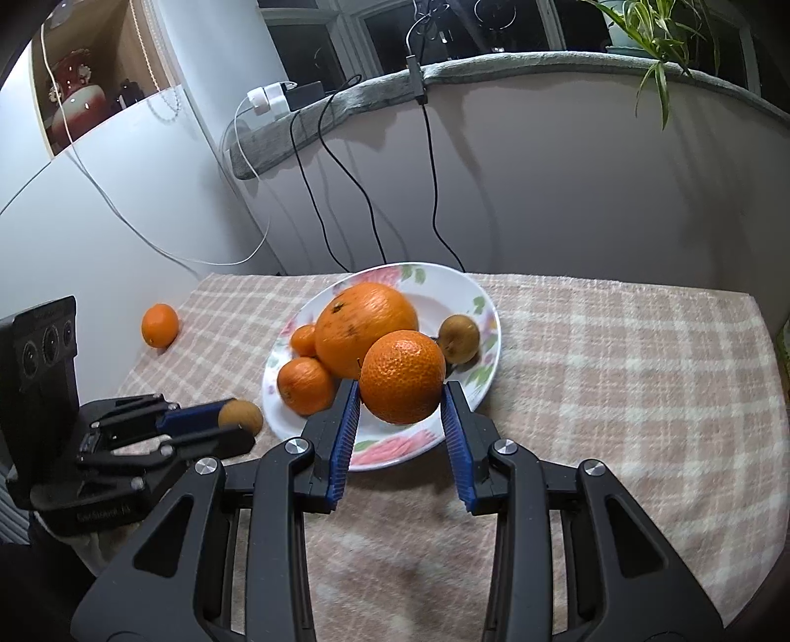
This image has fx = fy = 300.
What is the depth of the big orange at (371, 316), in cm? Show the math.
Physical span ≈ 6.8 cm
Opposite edges: (320, 359), (400, 293)
Span in the image = √((400 − 320)² + (359 − 293)²) = 104 px
Depth = focal length × physical span ÷ span in the image = 300 × 6.8 ÷ 104 = 19.6 cm
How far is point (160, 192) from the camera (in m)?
0.398
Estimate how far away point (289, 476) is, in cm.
6.4
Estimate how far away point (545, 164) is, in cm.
32.0
